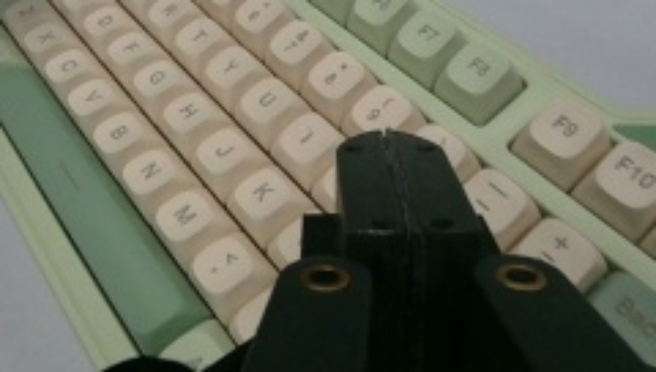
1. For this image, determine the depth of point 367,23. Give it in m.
0.175 m
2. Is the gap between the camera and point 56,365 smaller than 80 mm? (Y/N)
N
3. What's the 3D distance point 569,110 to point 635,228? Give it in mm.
32 mm
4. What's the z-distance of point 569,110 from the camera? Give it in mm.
145 mm
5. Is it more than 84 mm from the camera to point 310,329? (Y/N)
N
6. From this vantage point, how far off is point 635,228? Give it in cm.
13.4 cm
